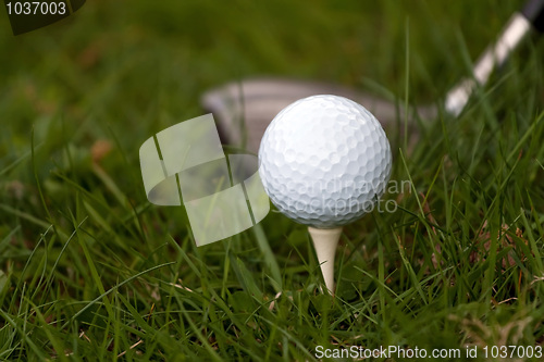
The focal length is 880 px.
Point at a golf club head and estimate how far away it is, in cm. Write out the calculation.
Pixel: (277, 94)
Opposite edges: (204, 107), (434, 109)
Size in the image = √((434 - 204)² + (109 - 107)²) = 230 px
Physical size ≈ 11.2 cm
Distance = focal length · physical size / size in the image = 880 · 11.2 / 230 = 42.9 cm
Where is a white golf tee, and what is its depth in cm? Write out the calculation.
Pixel: (325, 251)
Opposite edges: (323, 228), (332, 294)
Size in the image = √((332 - 323)² + (294 - 228)²) = 67 px
Physical size ≈ 2.1 cm
Distance = focal length · physical size / size in the image = 880 · 2.1 / 67 = 27.6 cm
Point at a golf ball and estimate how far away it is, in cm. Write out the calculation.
Pixel: (324, 161)
Opposite edges: (321, 96), (328, 227)
Size in the image = √((328 - 321)² + (227 - 96)²) = 131 px
Physical size ≈ 4.1 cm
Distance = focal length · physical size / size in the image = 880 · 4.1 / 131 = 27.5 cm
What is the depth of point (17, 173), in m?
0.367
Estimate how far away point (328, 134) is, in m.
0.267
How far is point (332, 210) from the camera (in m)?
0.273
